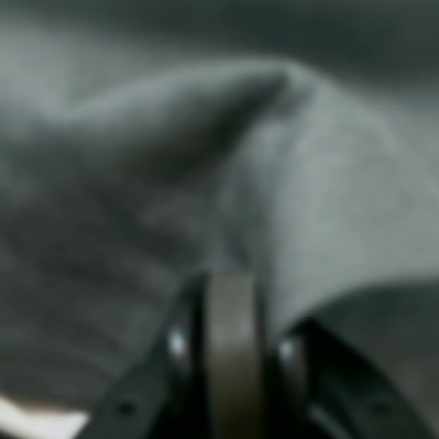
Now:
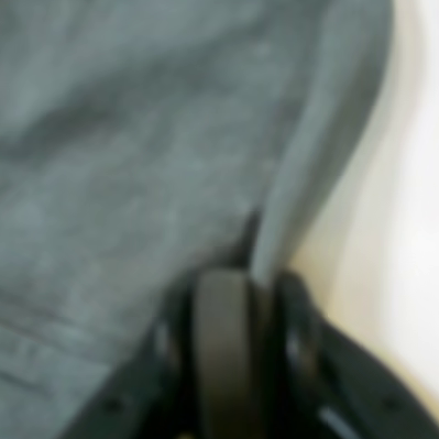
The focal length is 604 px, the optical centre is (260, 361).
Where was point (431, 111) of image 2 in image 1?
out of view
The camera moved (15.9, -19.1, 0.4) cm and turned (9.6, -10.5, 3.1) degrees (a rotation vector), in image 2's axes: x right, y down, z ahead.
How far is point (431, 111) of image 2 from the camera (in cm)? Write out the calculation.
In image 1: out of view, so can't triangulate
Estimated depth ~ 10.4 cm
